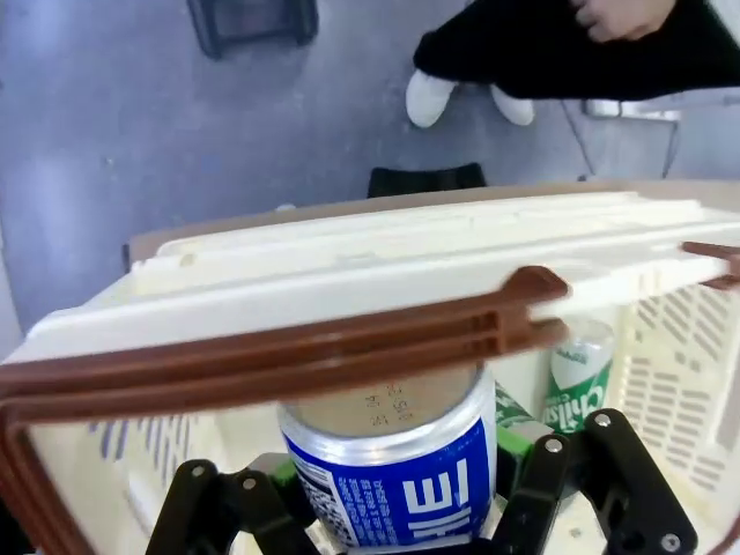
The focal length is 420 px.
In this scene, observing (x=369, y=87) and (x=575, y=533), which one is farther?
(x=369, y=87)

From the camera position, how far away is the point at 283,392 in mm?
80

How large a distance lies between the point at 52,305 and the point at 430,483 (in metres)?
1.41

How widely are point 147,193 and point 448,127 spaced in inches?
36.78

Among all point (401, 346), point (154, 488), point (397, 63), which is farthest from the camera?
point (397, 63)

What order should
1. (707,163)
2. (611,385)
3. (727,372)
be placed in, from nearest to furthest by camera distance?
(727,372) → (611,385) → (707,163)

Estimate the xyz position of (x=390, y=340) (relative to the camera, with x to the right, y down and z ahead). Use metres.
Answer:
(0.002, 0.009, 0.085)

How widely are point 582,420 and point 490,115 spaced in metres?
1.20

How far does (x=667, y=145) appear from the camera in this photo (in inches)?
58.47

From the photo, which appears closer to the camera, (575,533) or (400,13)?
(575,533)

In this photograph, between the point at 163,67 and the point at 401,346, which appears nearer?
the point at 401,346

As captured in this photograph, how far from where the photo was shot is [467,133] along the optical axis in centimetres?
126.1

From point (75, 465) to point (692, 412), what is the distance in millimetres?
390

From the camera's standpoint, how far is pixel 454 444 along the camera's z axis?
0.09 metres

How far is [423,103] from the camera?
1.13 metres

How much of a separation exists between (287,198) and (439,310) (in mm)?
1132

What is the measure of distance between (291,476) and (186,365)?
2.07 inches

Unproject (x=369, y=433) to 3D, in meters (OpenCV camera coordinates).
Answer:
(-0.002, 0.030, 0.090)

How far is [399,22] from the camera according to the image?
1.04 metres

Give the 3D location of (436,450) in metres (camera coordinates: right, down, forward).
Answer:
(0.013, 0.034, 0.089)

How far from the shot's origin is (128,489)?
136 millimetres

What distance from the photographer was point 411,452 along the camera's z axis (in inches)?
3.46

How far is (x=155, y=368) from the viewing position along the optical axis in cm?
7.5
